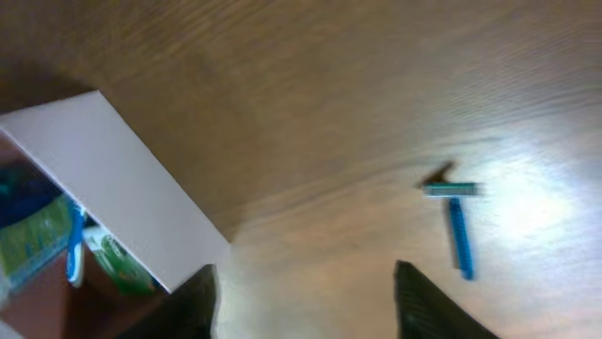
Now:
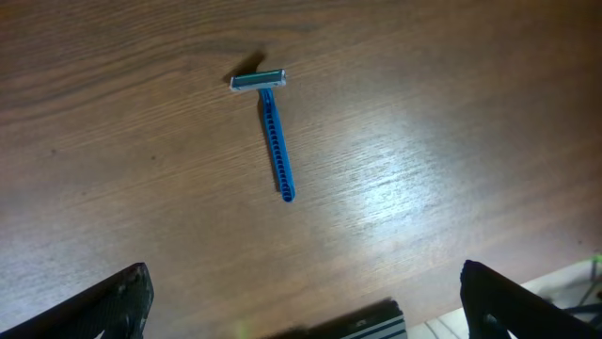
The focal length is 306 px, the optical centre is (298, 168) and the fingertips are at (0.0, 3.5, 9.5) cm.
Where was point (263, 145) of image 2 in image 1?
[446, 235]
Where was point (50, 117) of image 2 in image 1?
[284, 220]
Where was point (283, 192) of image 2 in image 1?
[461, 270]
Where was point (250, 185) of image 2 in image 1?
[431, 264]
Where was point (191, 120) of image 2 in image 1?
[387, 218]
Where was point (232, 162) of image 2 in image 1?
[417, 247]
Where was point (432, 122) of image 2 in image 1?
out of view
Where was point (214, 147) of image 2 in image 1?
[403, 237]
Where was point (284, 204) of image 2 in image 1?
[461, 279]
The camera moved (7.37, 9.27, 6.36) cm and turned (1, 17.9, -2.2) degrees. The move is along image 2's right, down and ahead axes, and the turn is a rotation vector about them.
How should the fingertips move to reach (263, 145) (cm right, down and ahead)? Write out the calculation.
In image 1: (446, 235)
Lens distortion: small
Corrected for the turn = (446, 235) rotated by (-1, -17.9, 2.2) degrees = (338, 238)
Parallax in y = 238 - 145 = 93 px
Pixels from centre = 238 - 168 = 70 px
Depth = (focal length * move down - pixels from centre * move ahead) / parallax = (306 * 9.27 - 70 * 6.36) / 93 = (2836.62 - 445.2) / 93 = 2391.42 / 93 = 25.7 cm
Right of the camera = (x - centre x) * depth / focal length = (263 - 298) * 25.7 / 306 = -2.9 cm
Down from the camera = (y - centre y) * depth / focal length = (145 - 168) * 25.7 / 306 = -1.9 cm
From the fingertips = (right, down, depth) - fingertips = (-2.9, -1.9, 25.7) - (0.0, 3.5, 9.5) = (-2.9, -5.4, 16.2) cm
Between the fingers? no
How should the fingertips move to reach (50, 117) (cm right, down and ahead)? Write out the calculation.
In image 1: (284, 220)
Lens distortion: small
Corrected for the turn = (284, 220) rotated by (-1, -17.9, 2.2) degrees = (181, 227)
Parallax in x = 181 - 50 = 131 px
Pixels from centre = 181 - 298 = -117 px
Depth = (focal length * move right - pixels from centre * move ahead) / parallax = (306 * 7.37 - (-117) * 6.36) / 131 = (2255.22 - (-744.12)) / 131 = 2999.34 / 131 = 22.9 cm
Right of the camera: about -18.8 cm
Down from the camera: about -3.9 cm
From the fingertips = (right, down, depth) - fingertips = (-18.8, -3.9, 22.9) - (0.0, 3.5, 9.5) = (-18.8, -7.4, 13.4) cm
Between the fingers? no
